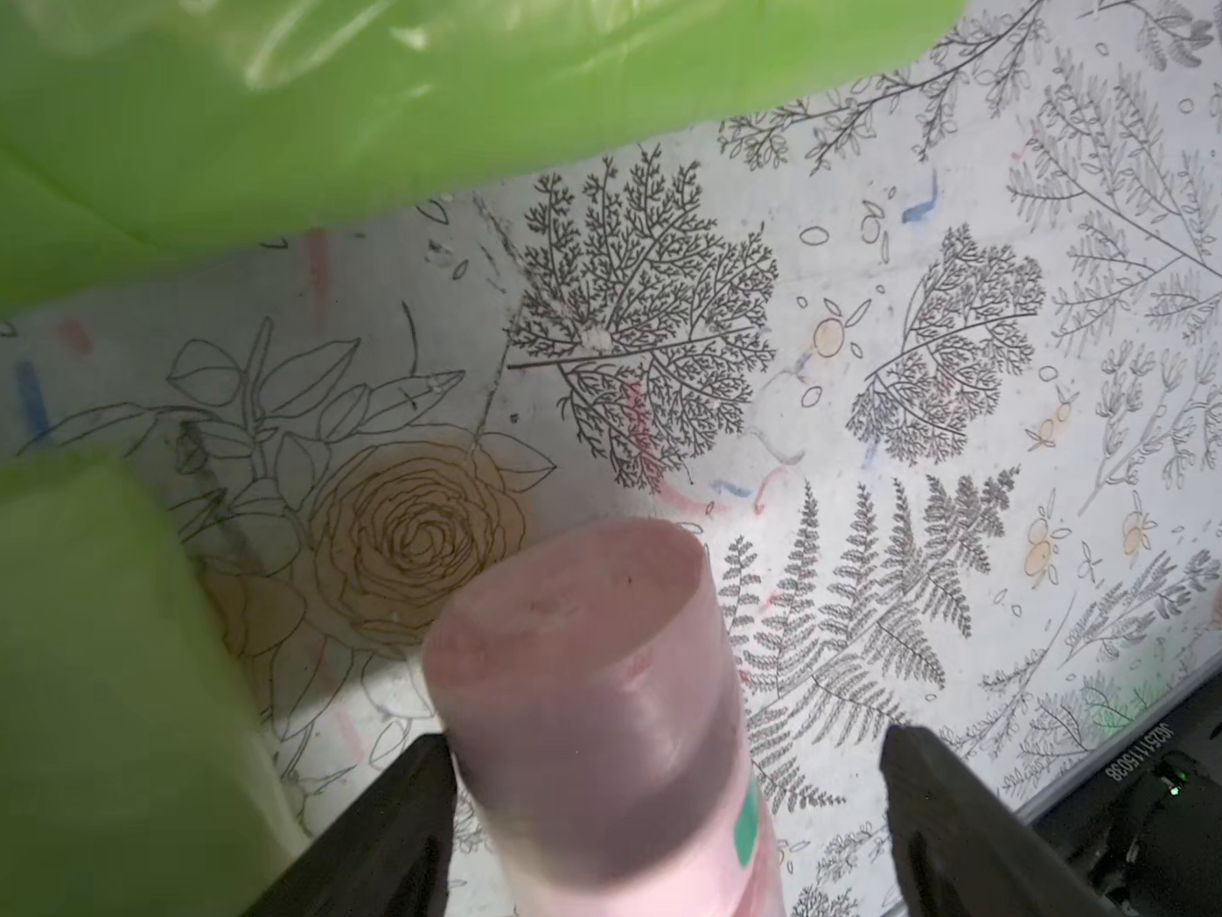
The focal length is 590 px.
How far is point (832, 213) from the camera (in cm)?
13.4
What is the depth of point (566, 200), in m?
0.11
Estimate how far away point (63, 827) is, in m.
0.06
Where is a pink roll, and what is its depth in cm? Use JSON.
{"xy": [580, 662], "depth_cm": 8.2}
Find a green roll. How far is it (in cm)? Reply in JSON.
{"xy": [120, 82], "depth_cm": 4.6}
